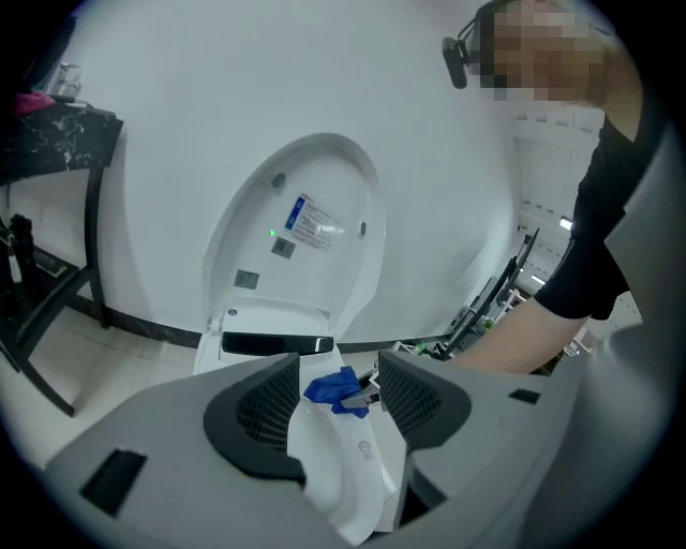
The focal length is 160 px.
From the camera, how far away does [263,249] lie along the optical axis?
13.46 inches

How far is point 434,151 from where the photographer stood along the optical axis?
2.126ft

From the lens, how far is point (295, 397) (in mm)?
100

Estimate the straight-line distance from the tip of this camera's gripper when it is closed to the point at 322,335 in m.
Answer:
0.378

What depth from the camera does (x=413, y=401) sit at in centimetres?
7.2

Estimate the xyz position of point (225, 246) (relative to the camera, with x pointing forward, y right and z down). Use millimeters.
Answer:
(289, -243, -56)

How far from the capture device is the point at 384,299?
101.9 centimetres

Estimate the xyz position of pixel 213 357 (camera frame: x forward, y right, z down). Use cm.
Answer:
(27.3, -28.3, 18.5)

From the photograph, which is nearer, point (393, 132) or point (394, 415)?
point (394, 415)

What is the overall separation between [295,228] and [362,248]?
219mm

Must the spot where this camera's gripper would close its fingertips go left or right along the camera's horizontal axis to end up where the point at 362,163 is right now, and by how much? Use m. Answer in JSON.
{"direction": "right", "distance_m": 0.045}

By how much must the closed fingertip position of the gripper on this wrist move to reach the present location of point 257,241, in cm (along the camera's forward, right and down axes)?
(21.9, -19.7, -12.3)

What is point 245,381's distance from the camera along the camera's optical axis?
63 mm

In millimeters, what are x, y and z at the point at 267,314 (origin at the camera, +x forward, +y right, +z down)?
(389, -197, 108)

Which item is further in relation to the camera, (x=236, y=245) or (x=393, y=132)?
(x=393, y=132)

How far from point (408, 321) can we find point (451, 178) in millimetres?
1175

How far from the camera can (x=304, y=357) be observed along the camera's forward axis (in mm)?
399

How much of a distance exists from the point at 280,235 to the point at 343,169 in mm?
236

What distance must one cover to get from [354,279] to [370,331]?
2.587 ft

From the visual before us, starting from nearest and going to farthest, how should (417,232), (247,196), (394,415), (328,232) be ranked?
(394,415)
(247,196)
(328,232)
(417,232)

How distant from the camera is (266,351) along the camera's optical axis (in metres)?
0.347

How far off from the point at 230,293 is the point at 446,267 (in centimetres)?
147.2

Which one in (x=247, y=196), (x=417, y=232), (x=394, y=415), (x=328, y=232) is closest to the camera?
(x=394, y=415)

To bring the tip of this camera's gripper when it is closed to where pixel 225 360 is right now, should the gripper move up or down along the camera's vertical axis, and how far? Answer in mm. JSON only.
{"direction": "down", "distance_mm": 141}

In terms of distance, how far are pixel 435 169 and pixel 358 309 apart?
824 mm

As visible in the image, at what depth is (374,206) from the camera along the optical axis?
0.455 m
